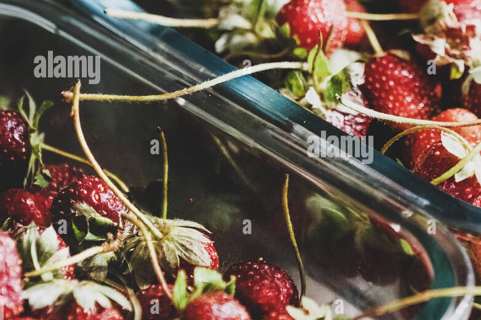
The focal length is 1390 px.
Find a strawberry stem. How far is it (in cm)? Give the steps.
Pixel: (186, 90)
Endpoints: (67, 100), (306, 64)
Size in the image = √((306 − 67)² + (100 − 64)²) = 242 px
Physical size ≈ 6.6 cm
Distance = focal length × physical size / size in the image = 1390 × 6.6 / 242 = 37.9 cm
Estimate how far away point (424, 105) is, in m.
0.419
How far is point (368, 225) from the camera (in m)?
0.367
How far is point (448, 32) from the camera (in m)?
0.421
